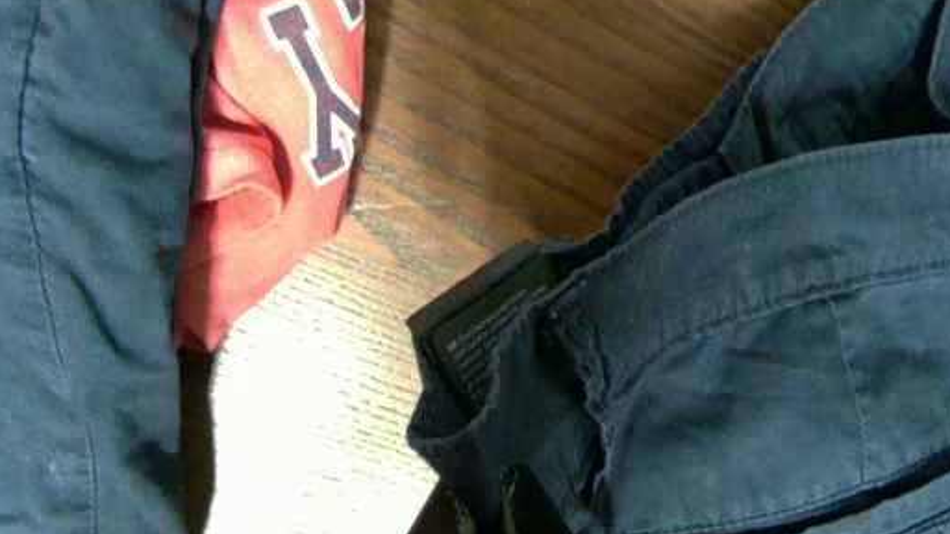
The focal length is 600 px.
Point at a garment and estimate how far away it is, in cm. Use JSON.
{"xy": [282, 115], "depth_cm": 14.9}
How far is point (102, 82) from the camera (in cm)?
12.1
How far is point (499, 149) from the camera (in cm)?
19.0
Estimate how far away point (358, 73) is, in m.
0.15
